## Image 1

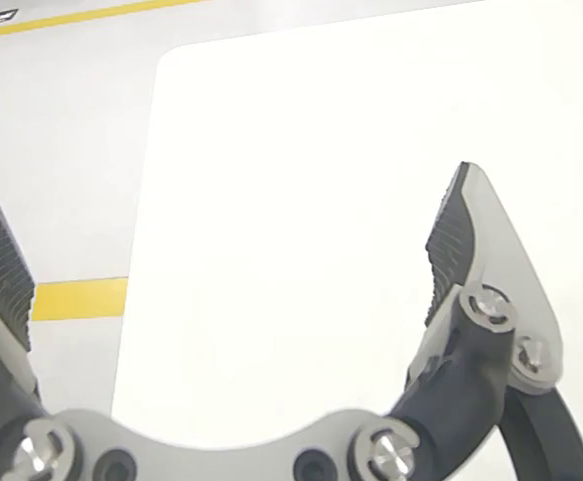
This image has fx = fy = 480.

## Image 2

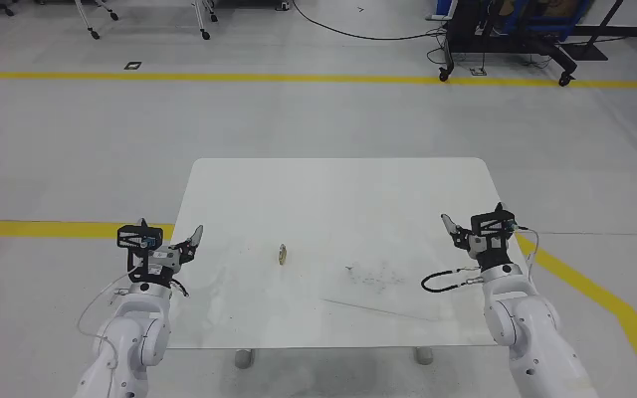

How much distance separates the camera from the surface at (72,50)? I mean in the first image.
roughly 176.5 cm
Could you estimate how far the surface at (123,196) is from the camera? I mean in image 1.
roughly 131.5 cm
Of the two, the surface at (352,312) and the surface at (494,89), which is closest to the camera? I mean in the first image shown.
the surface at (352,312)
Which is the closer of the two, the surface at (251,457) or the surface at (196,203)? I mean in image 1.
the surface at (251,457)
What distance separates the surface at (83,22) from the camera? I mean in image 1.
roughly 188.4 cm
